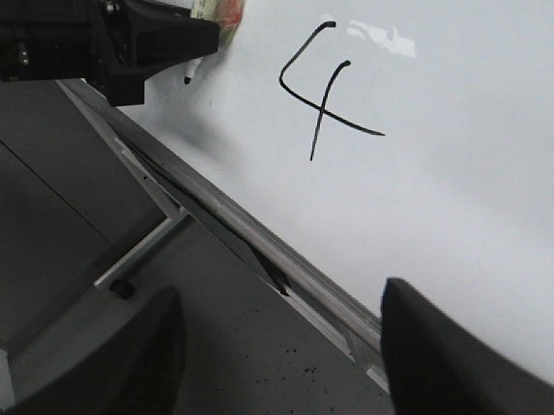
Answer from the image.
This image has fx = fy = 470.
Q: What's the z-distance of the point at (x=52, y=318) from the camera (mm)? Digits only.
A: 1416
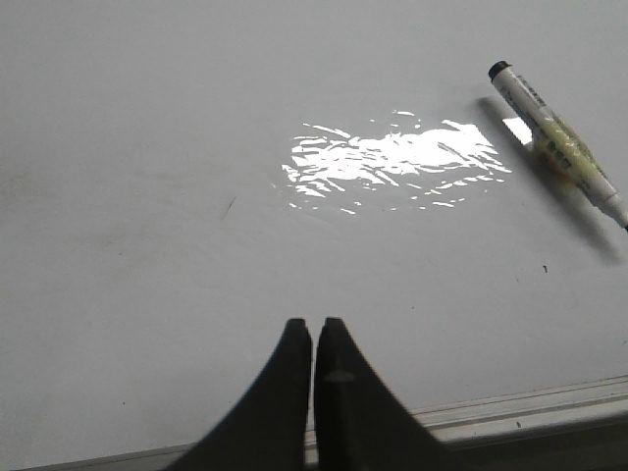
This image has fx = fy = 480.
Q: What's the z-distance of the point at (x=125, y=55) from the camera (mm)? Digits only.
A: 347
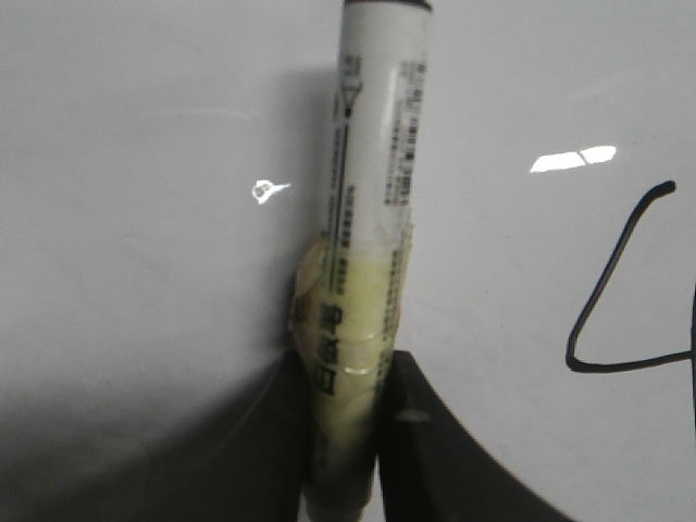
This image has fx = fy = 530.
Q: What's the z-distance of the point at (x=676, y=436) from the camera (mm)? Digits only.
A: 157
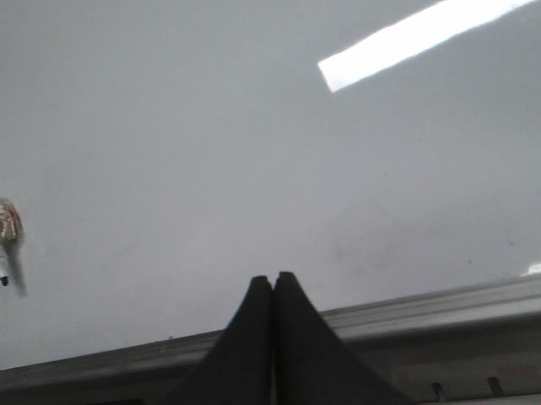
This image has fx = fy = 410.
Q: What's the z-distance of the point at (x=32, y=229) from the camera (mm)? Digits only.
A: 395
